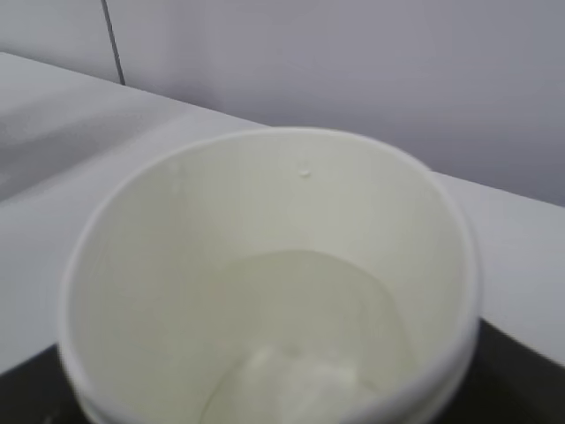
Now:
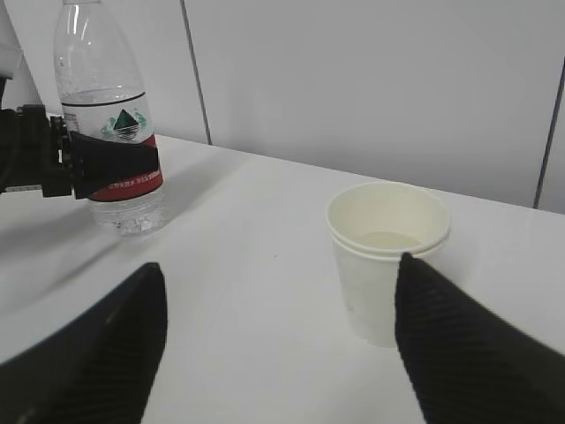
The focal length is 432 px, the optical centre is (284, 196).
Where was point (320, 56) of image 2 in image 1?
out of view
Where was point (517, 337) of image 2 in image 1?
on the gripper
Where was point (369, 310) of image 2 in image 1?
out of view
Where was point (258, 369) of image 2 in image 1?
out of view
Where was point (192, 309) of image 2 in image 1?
out of view
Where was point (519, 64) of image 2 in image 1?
out of view
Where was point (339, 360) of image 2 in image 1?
out of view
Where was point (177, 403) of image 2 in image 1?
out of view
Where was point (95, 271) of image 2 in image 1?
out of view
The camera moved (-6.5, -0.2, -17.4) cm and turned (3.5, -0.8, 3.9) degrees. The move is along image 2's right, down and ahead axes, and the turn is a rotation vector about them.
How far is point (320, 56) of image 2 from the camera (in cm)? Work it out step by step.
Match in image 1: out of view, so can't triangulate
Estimated depth ≈ 46.6 cm
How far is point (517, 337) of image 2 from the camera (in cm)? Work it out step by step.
Match in image 1: it moves with the camera, so can't triangulate
Estimated depth ≈ 7.6 cm
